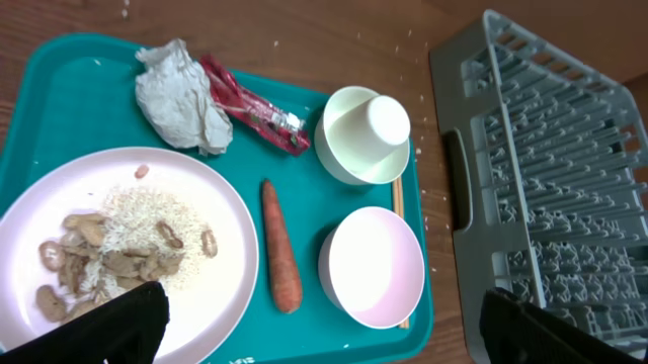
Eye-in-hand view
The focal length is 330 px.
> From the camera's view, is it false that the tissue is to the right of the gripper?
yes
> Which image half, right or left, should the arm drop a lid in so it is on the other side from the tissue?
right
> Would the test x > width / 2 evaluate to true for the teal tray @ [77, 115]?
no
